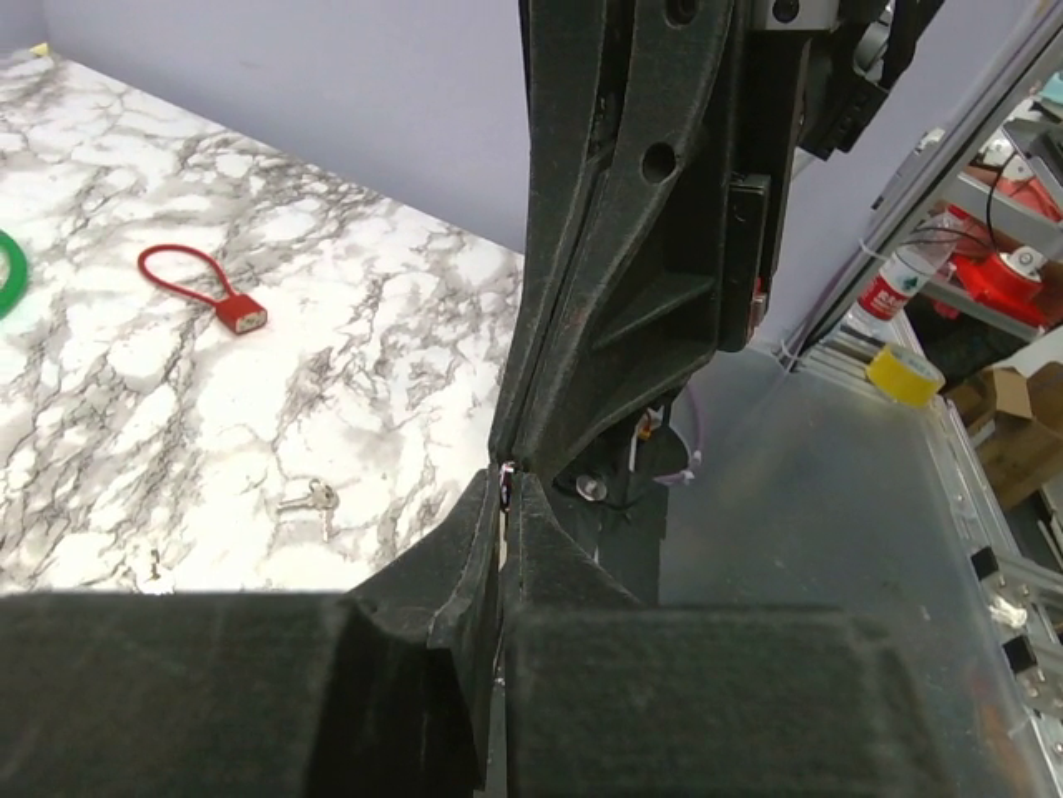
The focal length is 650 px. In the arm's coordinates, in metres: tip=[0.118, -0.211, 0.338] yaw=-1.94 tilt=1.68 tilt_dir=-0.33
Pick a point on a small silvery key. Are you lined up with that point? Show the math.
Small silvery key: at (323, 499)
Going straight down, the gripper lands: below the picture
Gap right in the picture ~ -0.058 m
Gap up in the picture ~ 0.223 m
Picture right, in the arm's axes = (cos(yaw), sin(yaw)) = (cos(-1.94), sin(-1.94)) = (-0.361, -0.933)
Picture up, in the arm's axes = (-sin(yaw), cos(yaw)) = (0.933, -0.361)
Move = gap right * picture right + gap up * picture up = -0.058 * (-0.361, -0.933) + 0.223 * (0.933, -0.361) = (0.229, -0.026) m
Target = tip + move = (0.118, -0.211) + (0.229, -0.026) = (0.347, -0.237) m
Length of the move = sqrt(0.229**2 + (-0.026)**2) = 0.230 m
Lined up (within 0.02 m)? 0.230 >= 0.02, so no
